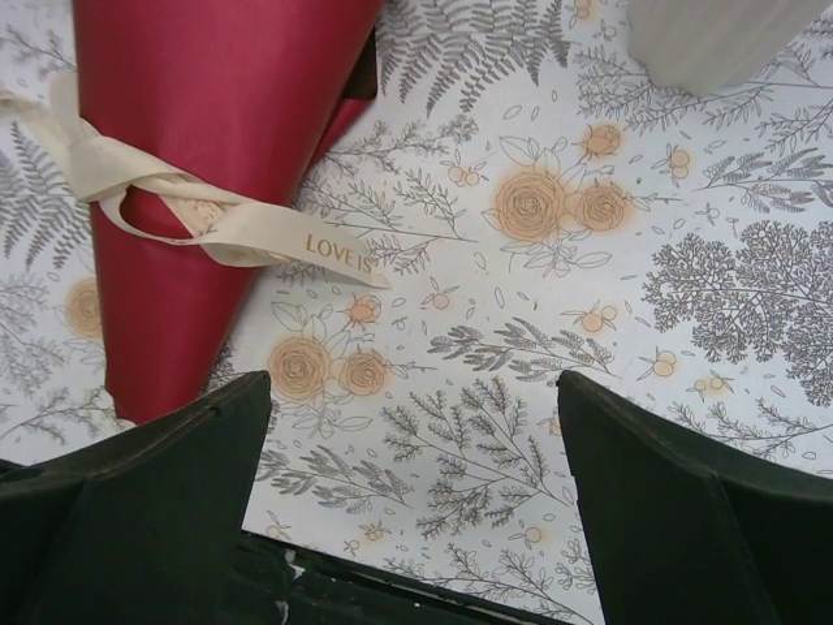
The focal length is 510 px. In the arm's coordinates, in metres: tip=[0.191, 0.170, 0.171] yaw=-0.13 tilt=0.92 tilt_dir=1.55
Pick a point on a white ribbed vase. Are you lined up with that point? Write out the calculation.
White ribbed vase: pixel (698, 46)
Going straight down, the gripper lands at: (451, 360)
Error right in the image: about 0.124 m
Error up in the image: about 0.157 m
Image right, in the arm's axes = (cos(yaw), sin(yaw)) = (cos(-0.13), sin(-0.13)) = (0.992, -0.130)
Image up, in the arm's axes = (-sin(yaw), cos(yaw)) = (0.130, 0.992)
Move = error right * image right + error up * image up = 0.124 * (0.992, -0.130) + 0.157 * (0.130, 0.992) = (0.143, 0.140) m
Goal = tip + move = (0.191, 0.170) + (0.143, 0.140) = (0.334, 0.310) m
Length of the move = sqrt(0.143^2 + 0.140^2) = 0.200 m
Lined up (within 0.02 m)? 0.200 >= 0.02, so no
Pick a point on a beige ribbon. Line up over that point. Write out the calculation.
Beige ribbon: pixel (241, 231)
Going straight down, the gripper lands at: (451, 360)
Error right in the image: about -0.097 m
Error up in the image: about 0.065 m
Image right, in the arm's axes = (cos(yaw), sin(yaw)) = (cos(-0.13), sin(-0.13)) = (0.992, -0.130)
Image up, in the arm's axes = (-sin(yaw), cos(yaw)) = (0.130, 0.992)
Move = error right * image right + error up * image up = -0.097 * (0.992, -0.130) + 0.065 * (0.130, 0.992) = (-0.088, 0.077) m
Goal = tip + move = (0.191, 0.170) + (-0.088, 0.077) = (0.103, 0.247) m
Length of the move = sqrt((-0.088)^2 + 0.077^2) = 0.117 m
Lined up before moving (within 0.02 m)? 0.117 >= 0.02, so no
